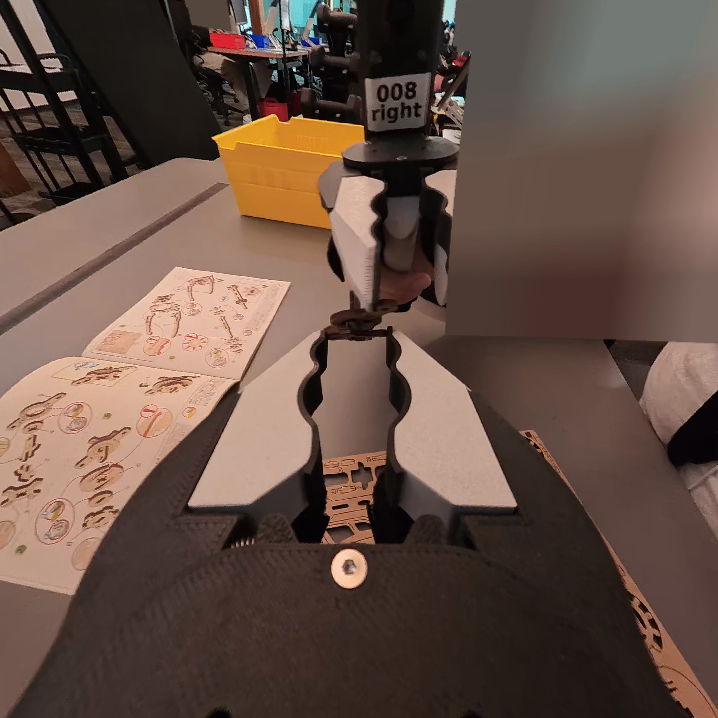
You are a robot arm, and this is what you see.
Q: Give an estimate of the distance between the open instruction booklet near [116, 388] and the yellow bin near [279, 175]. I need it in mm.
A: About 347 mm
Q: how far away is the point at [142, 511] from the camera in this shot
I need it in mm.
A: About 63 mm
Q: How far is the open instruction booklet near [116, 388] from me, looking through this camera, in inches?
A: About 8.7 in
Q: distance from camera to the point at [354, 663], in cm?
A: About 4.1 cm
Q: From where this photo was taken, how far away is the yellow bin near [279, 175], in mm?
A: About 418 mm
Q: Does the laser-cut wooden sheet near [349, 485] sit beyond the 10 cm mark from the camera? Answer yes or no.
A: Yes
